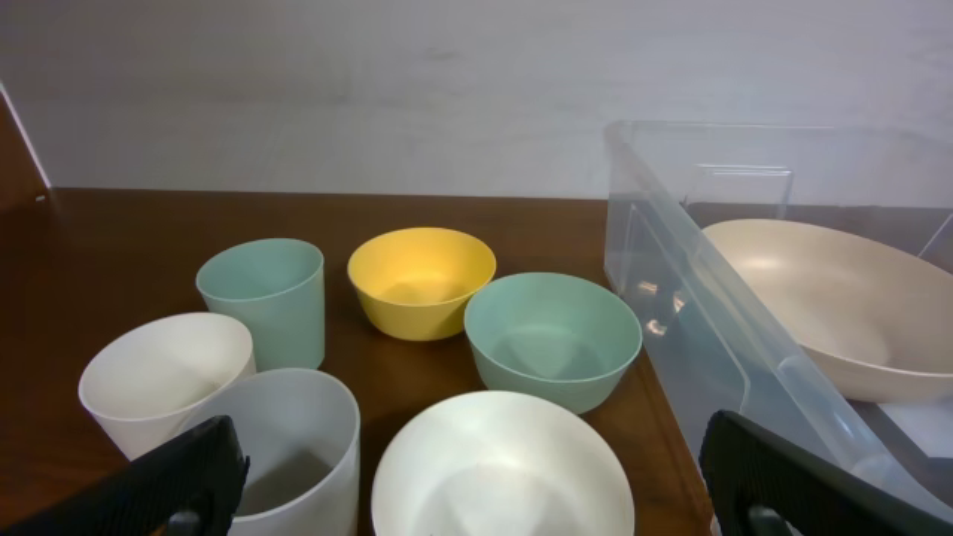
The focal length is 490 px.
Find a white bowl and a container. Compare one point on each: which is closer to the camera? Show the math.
White bowl: pixel (498, 468), depth ≈ 27.4 cm
Container: pixel (858, 180), depth ≈ 45.2 cm
Compare the depths: 27.4 < 45.2
Answer: white bowl
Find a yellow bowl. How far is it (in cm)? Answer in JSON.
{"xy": [422, 267], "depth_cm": 44.7}
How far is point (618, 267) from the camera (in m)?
0.427
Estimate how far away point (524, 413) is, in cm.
27.0
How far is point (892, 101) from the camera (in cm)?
55.6
